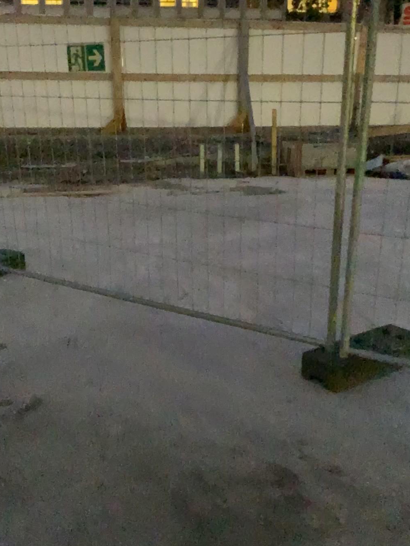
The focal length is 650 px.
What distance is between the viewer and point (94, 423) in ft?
9.20

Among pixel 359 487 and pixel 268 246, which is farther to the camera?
pixel 268 246

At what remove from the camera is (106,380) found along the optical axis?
3.21m

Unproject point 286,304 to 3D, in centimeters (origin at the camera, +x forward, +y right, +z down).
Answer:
(339, 43, 17)

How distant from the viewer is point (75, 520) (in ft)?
7.14

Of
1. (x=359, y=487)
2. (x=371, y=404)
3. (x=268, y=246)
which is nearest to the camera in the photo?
(x=359, y=487)

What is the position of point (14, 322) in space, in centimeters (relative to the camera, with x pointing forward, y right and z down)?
(397, -117, 31)

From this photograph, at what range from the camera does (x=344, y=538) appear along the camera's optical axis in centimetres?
211

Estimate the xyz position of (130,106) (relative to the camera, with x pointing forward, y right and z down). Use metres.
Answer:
(3.60, -0.41, -0.92)

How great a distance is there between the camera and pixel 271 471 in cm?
247

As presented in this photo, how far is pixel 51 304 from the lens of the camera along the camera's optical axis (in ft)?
14.0

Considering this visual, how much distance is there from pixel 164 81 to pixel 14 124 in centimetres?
127

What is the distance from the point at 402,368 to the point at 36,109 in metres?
2.67

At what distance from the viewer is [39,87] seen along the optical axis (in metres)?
3.99

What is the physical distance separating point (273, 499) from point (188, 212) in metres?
1.77

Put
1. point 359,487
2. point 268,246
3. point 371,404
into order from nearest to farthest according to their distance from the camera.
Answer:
1. point 359,487
2. point 371,404
3. point 268,246

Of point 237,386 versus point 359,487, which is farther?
point 237,386

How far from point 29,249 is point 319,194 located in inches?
87.4

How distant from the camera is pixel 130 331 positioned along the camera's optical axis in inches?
151

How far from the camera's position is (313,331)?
3.43 m

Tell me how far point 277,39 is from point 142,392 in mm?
1776

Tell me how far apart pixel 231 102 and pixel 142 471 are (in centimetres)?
183
